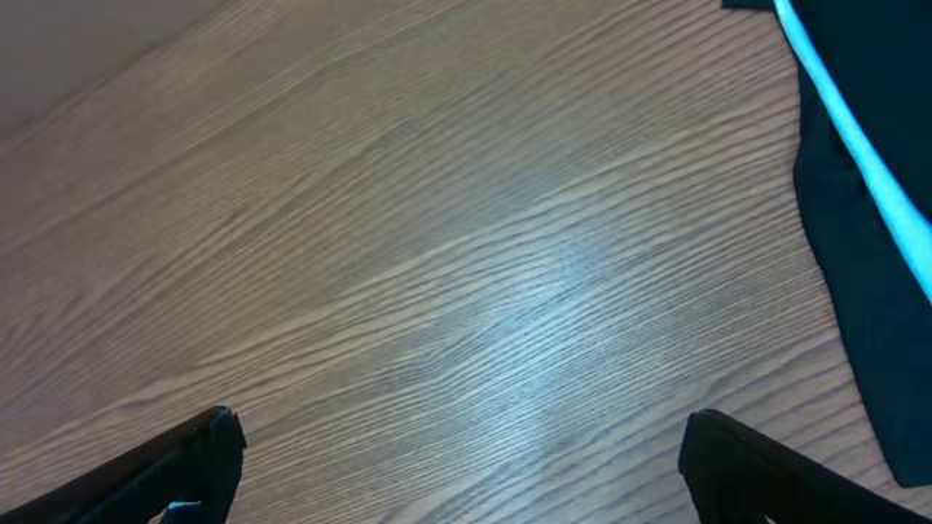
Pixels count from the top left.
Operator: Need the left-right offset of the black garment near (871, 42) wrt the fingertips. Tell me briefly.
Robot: Approximately 27.0 cm right.
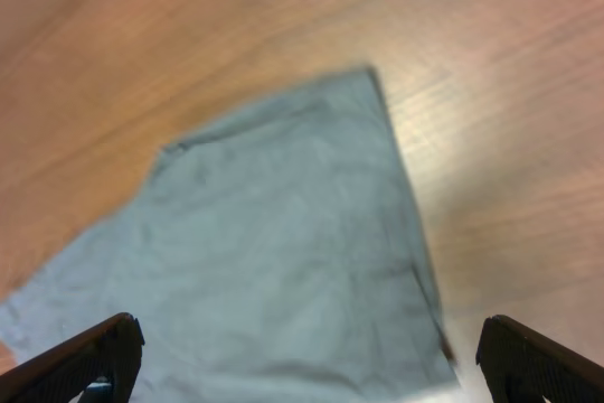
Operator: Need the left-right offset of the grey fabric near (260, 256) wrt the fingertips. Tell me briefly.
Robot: Approximately 5.2 cm left.
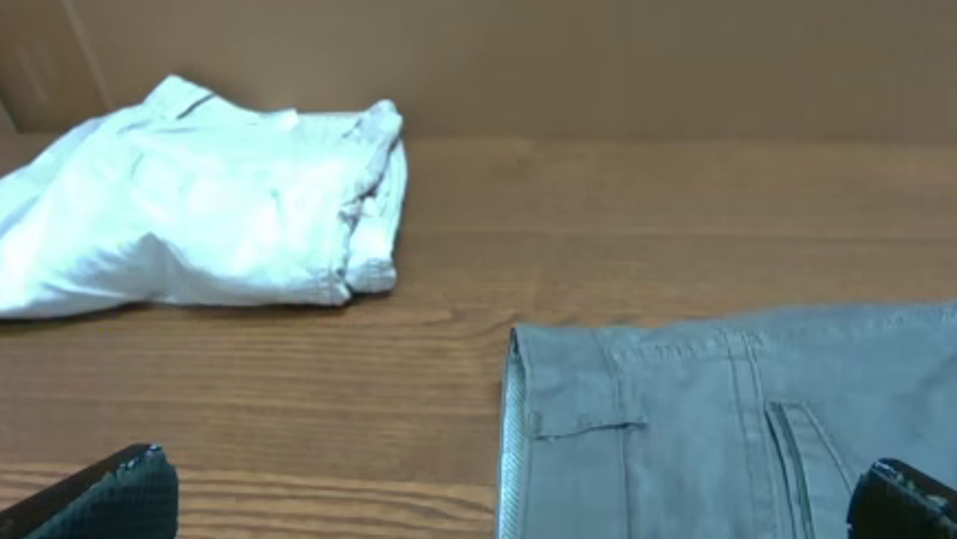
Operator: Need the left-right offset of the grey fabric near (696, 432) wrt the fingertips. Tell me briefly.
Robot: Approximately 7.5 cm right.
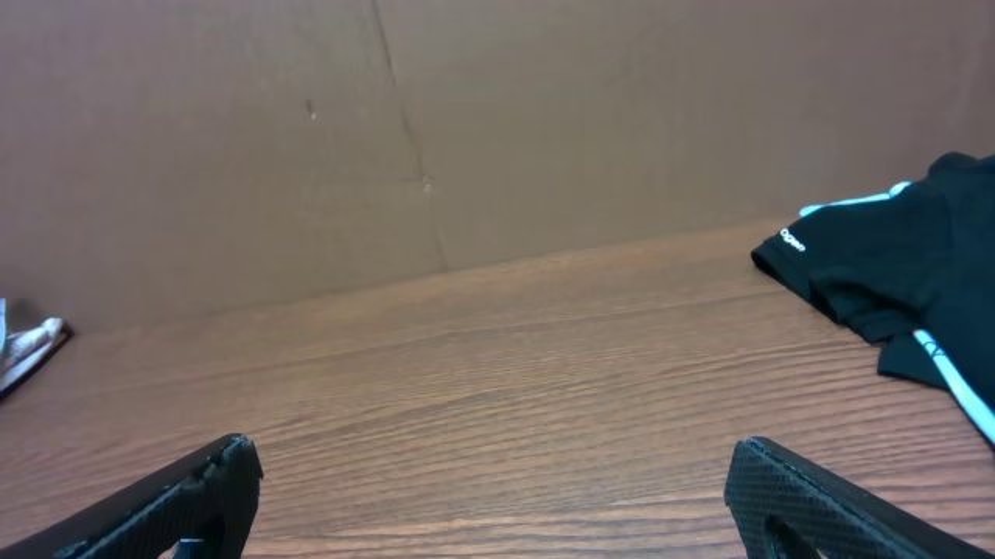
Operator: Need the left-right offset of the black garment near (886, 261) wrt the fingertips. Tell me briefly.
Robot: Approximately 30.9 cm right.
